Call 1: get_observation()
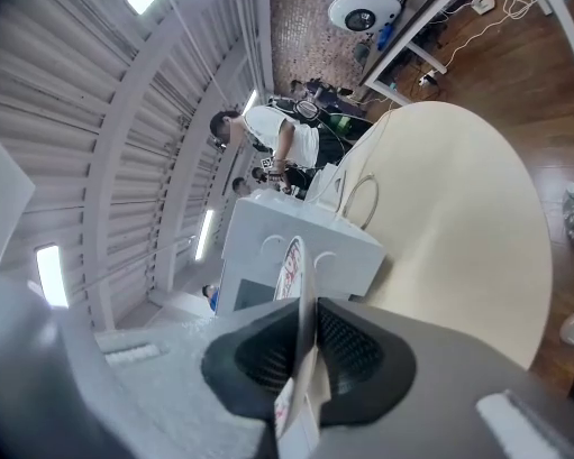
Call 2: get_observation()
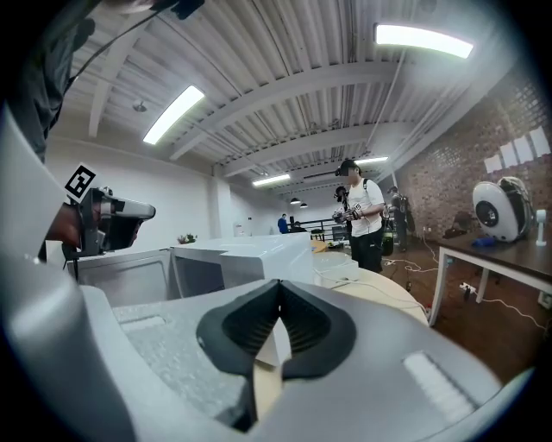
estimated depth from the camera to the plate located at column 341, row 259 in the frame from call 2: 587 millimeters
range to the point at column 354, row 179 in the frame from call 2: 1230 millimeters
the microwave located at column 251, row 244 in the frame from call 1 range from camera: 227 millimeters
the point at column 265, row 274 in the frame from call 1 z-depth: 242 millimeters
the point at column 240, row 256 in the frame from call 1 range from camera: 234 millimeters
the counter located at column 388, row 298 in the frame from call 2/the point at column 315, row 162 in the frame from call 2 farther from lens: the point at column 315, row 162 in the frame from call 2
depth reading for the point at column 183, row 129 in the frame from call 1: 2353 millimeters
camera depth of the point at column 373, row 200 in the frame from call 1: 354 millimeters
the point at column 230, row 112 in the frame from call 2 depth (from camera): 1504 millimeters
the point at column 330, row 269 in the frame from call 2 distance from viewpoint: 472 millimeters
